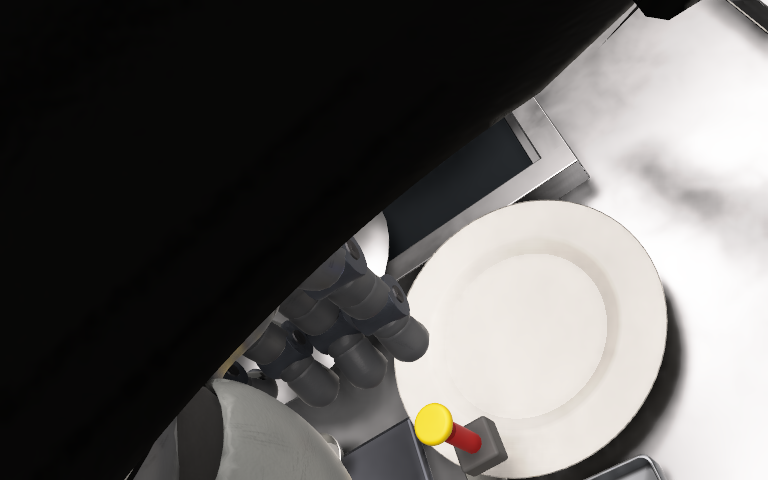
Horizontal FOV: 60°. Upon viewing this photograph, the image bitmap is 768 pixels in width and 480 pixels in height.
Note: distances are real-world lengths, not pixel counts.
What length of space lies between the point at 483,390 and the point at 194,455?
534 mm

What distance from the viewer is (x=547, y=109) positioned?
0.738 metres

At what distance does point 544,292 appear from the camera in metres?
0.610

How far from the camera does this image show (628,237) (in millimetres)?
573

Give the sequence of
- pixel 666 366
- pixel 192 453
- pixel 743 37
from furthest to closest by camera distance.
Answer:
pixel 743 37 > pixel 666 366 > pixel 192 453

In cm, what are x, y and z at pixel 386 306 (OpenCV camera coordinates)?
(0.1, 2.0, 19.6)

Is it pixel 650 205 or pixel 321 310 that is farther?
pixel 650 205

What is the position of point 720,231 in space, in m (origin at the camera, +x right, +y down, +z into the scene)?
(0.286, -0.007, 0.565)

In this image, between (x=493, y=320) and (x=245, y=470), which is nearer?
(x=245, y=470)

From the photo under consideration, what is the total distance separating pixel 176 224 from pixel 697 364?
57.4 cm

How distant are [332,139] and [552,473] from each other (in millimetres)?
584

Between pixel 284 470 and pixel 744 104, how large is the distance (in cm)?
63.3

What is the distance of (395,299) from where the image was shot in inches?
7.78

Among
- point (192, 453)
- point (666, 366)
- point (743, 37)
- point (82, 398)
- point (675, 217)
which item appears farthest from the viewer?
point (743, 37)

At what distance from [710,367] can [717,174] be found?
6.97 inches

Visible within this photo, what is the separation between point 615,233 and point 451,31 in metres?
0.592

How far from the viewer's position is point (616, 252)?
0.574 metres

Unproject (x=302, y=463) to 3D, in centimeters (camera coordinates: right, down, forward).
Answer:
(-1.2, 3.4, 10.0)

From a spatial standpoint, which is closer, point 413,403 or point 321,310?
point 321,310

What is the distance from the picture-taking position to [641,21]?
0.718m

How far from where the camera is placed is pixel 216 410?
0.098 m

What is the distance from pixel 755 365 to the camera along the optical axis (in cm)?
50.3

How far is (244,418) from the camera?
0.317 ft
